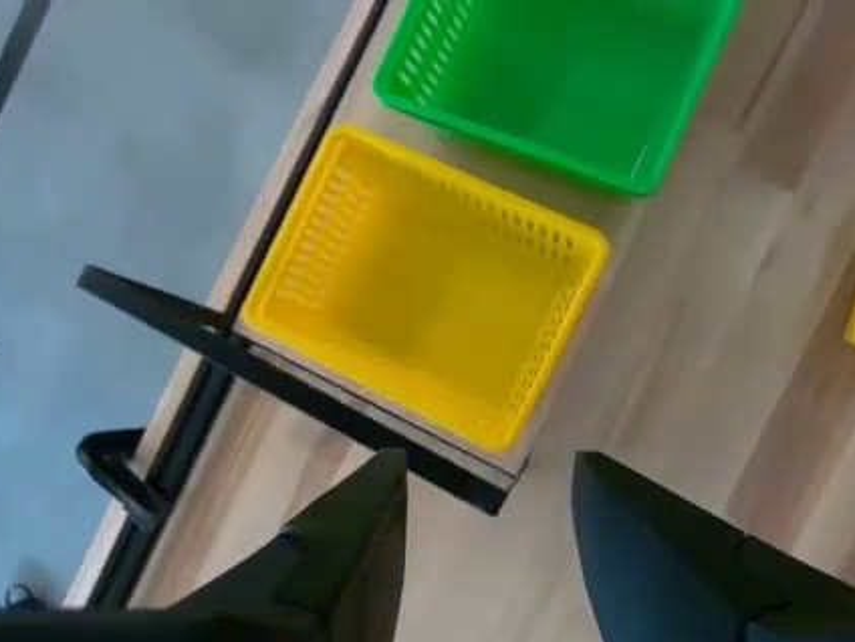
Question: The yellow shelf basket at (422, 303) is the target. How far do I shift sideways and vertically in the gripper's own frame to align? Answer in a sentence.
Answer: The gripper should go 0.9 in to the left and 1.8 in down.

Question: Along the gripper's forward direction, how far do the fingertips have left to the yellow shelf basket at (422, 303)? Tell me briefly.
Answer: 11.8 in in the pointing direction.

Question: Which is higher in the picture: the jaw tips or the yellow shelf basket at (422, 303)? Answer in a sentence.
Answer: The yellow shelf basket at (422, 303) is higher in the picture.

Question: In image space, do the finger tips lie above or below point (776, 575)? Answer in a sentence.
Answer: In the shot, the finger tips are above point (776, 575).

